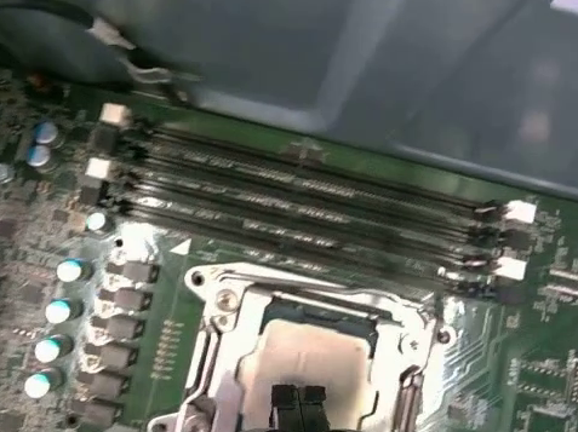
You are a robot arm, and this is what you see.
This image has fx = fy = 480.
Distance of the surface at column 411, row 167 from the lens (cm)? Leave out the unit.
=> 18.7
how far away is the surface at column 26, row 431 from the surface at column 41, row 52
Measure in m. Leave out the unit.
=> 0.133
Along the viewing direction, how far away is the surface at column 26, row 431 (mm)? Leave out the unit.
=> 166
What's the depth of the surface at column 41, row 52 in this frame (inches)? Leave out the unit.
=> 6.1
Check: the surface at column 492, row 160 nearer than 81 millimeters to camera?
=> No.
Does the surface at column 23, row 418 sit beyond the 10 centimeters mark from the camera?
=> Yes.
